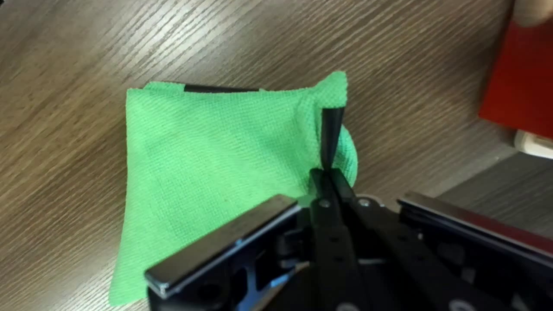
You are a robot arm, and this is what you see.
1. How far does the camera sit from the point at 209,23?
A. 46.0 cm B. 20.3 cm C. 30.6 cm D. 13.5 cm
B
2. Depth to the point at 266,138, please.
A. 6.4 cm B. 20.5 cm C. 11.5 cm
B
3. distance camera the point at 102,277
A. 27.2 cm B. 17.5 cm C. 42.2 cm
A
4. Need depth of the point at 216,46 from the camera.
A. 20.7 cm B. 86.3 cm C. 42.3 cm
A
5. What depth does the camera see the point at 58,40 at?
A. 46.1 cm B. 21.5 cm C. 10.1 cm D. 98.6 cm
B
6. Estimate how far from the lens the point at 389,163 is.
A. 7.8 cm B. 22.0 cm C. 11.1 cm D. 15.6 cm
B
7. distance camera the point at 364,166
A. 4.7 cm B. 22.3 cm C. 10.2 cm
B
